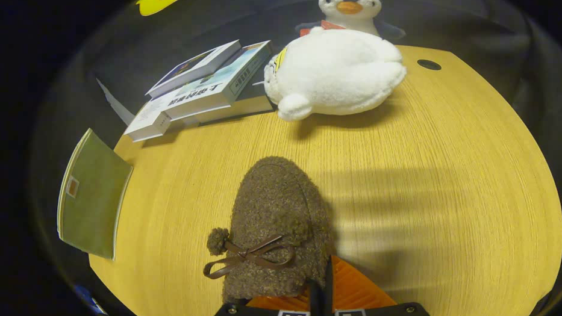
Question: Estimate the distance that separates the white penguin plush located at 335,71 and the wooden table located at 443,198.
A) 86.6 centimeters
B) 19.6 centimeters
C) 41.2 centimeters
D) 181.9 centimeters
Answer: B

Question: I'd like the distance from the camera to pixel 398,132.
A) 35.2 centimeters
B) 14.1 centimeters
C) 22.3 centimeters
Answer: C

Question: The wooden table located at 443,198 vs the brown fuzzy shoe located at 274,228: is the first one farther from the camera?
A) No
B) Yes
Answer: B

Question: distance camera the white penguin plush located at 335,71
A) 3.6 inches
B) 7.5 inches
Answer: B

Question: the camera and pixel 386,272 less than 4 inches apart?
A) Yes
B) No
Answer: B

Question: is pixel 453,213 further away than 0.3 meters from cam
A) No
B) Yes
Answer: A

